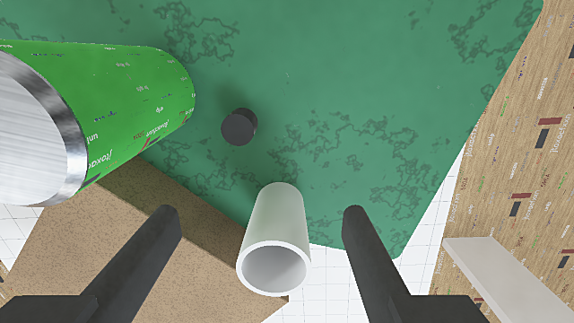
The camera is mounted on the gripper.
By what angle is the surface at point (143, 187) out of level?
90°.
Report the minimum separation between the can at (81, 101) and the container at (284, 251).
8.8cm.
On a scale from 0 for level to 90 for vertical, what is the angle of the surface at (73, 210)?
0°.
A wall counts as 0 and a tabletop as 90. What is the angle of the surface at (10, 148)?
90°.
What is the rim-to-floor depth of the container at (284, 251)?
8.1cm.
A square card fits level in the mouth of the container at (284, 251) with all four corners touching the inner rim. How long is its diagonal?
4.5cm.
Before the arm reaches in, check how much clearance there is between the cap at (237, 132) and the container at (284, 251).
5.0cm.
